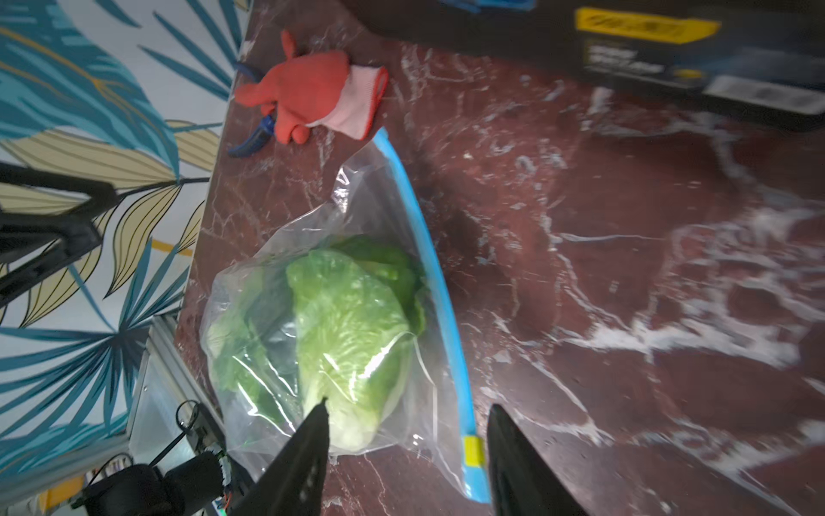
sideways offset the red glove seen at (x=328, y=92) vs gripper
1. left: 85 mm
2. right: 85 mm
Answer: 1
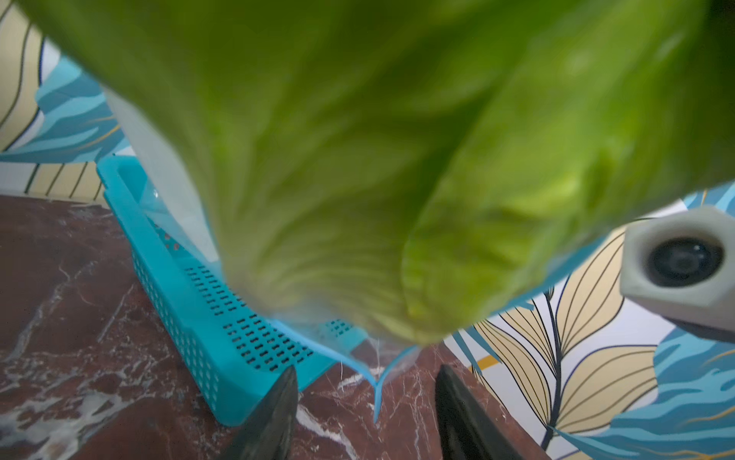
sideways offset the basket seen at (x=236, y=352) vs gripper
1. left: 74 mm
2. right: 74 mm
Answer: 1
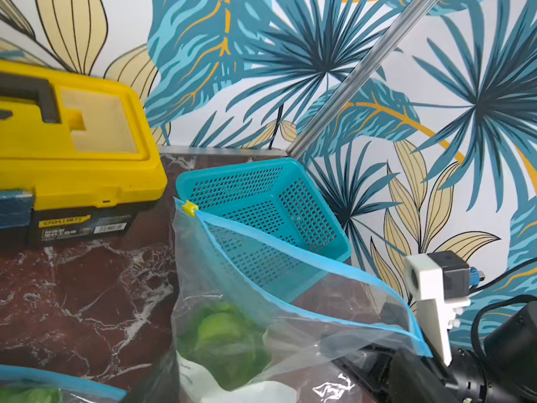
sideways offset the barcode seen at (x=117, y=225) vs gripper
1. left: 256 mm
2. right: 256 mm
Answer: 1
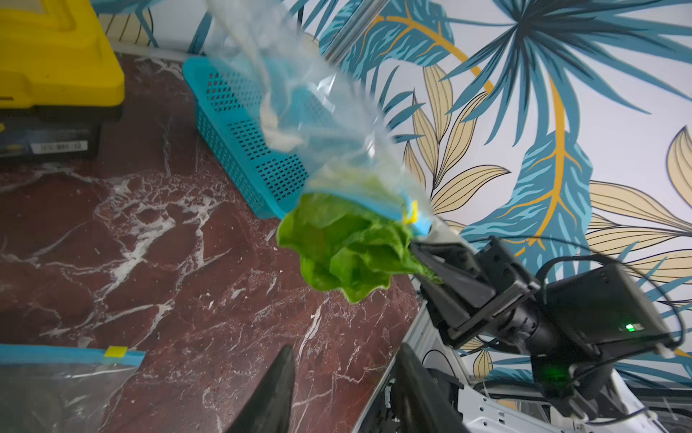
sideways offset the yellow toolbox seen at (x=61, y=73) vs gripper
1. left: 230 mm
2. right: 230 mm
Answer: 1
